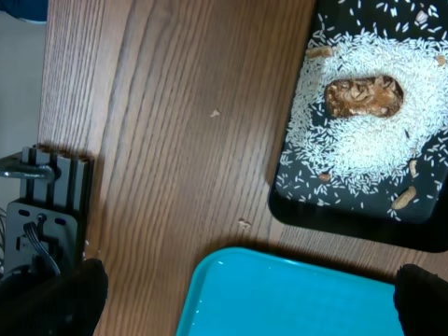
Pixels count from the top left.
TCP lateral offset to the black tray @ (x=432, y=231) (centimeters):
18.4 to the right
axial distance tip to the black tray (centimeters):
17.7
